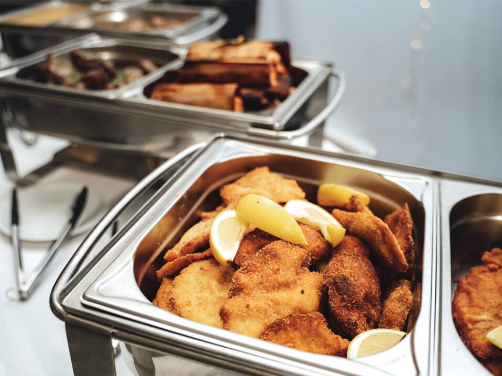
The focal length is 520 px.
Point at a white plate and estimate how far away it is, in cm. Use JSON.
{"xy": [49, 211], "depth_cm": 86.7}
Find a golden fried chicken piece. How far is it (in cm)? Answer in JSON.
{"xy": [353, 287], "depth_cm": 53.4}
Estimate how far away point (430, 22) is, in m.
1.256
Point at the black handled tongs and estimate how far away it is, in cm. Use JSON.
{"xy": [16, 244], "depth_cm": 78.0}
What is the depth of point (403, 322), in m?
0.528
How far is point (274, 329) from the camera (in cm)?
49.6
